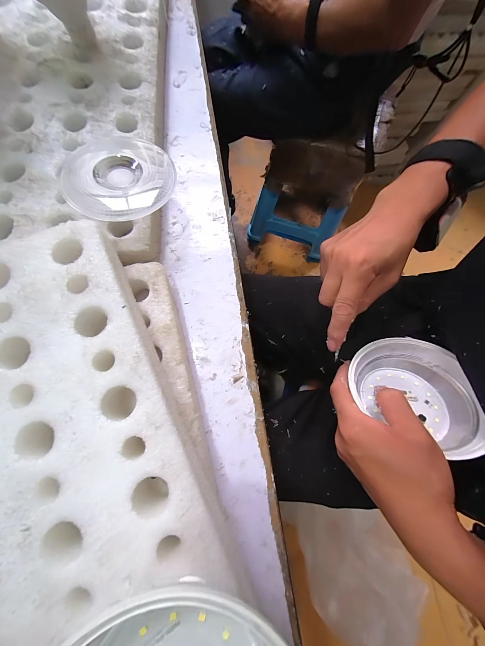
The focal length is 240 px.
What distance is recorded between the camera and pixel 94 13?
32.2 cm

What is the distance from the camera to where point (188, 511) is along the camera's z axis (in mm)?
163

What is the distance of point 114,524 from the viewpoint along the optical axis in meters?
0.159

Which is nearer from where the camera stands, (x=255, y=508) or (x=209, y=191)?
(x=255, y=508)

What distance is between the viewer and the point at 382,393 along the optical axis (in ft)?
0.641

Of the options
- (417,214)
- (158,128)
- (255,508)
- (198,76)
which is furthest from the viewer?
(198,76)

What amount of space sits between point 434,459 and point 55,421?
26.9 centimetres

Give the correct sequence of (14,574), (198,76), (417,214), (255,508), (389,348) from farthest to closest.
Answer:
(198,76) > (389,348) > (255,508) > (417,214) > (14,574)

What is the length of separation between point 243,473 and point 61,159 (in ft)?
1.291

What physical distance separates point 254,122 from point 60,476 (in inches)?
30.67

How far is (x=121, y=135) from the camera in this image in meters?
0.277

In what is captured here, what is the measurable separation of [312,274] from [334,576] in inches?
42.04

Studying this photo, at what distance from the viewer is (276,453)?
302 mm

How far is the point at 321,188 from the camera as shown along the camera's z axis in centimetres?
77.1

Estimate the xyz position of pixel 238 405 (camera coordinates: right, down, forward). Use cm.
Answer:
(-0.4, 8.8, 25.2)

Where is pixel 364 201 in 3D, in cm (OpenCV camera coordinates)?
(67.7, -67.5, 131.5)

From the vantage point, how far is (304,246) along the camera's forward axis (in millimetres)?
1131

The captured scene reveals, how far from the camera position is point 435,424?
0.740 feet

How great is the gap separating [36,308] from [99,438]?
0.114m

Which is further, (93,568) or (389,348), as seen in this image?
(389,348)

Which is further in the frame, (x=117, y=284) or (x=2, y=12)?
(x=2, y=12)

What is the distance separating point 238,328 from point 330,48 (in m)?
0.569

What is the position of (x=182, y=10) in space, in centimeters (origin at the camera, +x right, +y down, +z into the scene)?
(-9.7, -50.5, 38.3)
